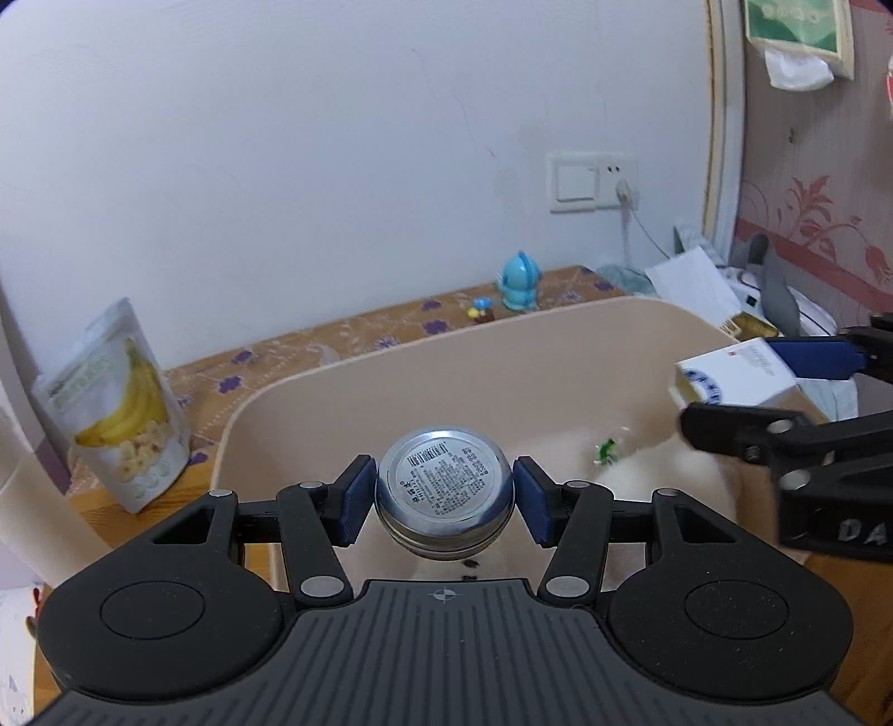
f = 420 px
**Give me the signed offset of the banana chip pouch from the camera along each of the axes x right, y down, z forward, in m.**
(-0.265, 0.039, 0.264)

